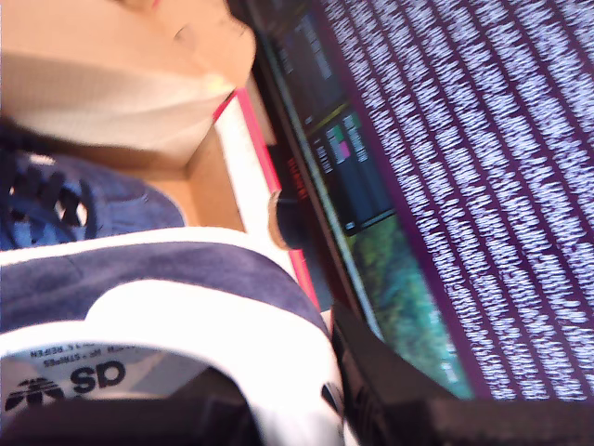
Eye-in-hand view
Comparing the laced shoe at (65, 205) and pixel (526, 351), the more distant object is the laced shoe at (65, 205).
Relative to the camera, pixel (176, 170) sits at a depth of 35.8 centimetres.
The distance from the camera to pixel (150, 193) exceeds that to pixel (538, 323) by 9.6 centimetres.
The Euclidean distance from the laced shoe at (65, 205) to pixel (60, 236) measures 2.0 centimetres.
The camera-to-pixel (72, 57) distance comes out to 23.3 centimetres.
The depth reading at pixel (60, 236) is 22.6 centimetres.
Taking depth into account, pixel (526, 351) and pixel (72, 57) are 28.1 centimetres apart.
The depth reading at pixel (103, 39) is 28.4 centimetres.
